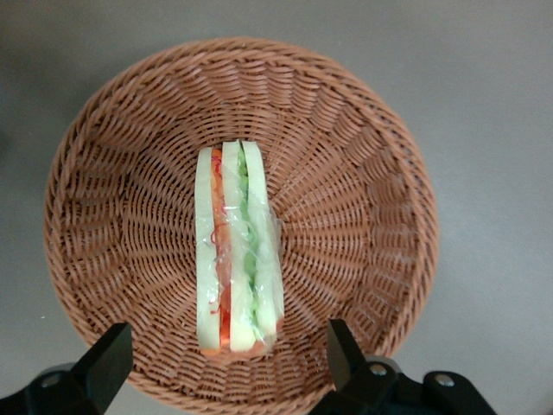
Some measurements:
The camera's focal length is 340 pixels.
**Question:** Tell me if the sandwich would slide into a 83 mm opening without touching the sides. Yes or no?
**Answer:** yes

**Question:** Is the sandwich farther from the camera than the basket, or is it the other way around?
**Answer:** basket

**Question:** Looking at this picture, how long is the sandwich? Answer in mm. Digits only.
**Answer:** 158

